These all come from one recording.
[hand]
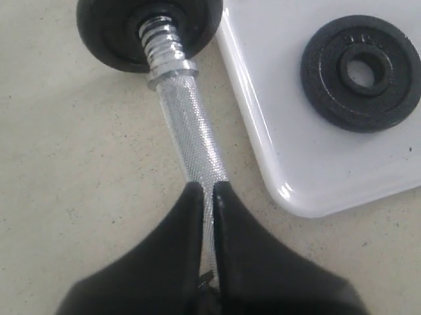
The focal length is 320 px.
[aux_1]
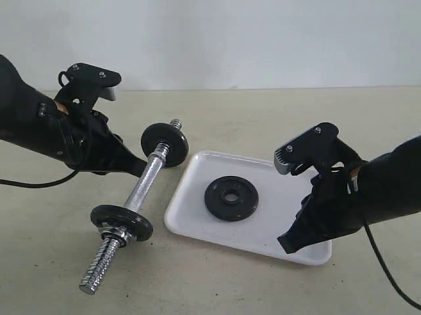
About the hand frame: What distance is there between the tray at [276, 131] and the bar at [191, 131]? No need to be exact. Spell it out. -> Eighty-seven millimetres
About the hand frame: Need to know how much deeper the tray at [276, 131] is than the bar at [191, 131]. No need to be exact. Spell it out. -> Sixty-two millimetres
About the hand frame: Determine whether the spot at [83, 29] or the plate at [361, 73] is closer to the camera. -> The spot at [83, 29]
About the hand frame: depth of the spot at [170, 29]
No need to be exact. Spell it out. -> One hundred ninety-eight millimetres
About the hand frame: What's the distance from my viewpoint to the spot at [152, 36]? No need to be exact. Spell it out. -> One hundred ninety-six millimetres
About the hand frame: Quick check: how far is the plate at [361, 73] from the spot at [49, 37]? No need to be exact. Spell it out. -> Two hundred forty-three millimetres
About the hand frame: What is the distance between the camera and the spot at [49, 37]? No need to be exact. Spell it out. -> Two hundred fifty-two millimetres
